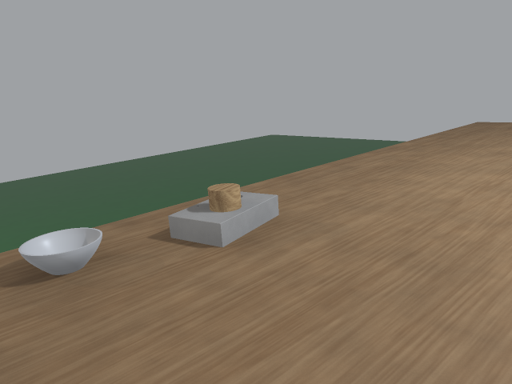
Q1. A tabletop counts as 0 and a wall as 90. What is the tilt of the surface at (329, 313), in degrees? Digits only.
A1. 0

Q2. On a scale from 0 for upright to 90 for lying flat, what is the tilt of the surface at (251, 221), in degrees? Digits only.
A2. 0

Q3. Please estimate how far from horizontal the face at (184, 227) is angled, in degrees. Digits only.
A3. 90

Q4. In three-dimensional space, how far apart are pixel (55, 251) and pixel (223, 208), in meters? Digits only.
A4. 0.19

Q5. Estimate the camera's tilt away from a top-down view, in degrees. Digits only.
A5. 76

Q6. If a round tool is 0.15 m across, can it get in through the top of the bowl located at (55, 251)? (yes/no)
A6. no

